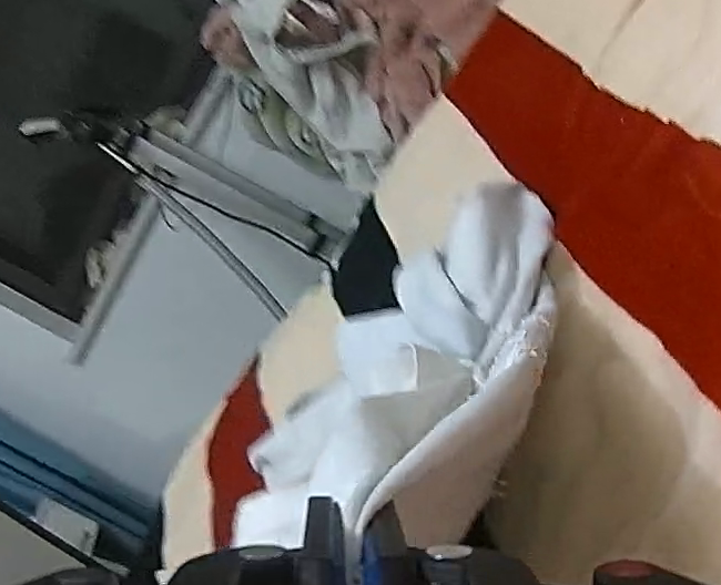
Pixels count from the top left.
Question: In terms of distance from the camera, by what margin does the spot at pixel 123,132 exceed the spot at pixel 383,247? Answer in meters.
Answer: 0.79 m

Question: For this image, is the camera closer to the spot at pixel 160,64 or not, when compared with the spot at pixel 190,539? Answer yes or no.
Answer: No

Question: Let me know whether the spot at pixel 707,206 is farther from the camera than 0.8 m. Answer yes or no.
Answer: No

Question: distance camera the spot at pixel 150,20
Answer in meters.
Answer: 1.81 m

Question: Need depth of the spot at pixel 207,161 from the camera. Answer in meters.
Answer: 1.61 m

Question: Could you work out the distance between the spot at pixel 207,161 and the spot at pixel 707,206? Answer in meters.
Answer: 1.37 m

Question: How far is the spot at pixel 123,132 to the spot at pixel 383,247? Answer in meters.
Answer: 0.95 m

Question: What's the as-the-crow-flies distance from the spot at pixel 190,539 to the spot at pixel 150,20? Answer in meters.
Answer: 1.44 m

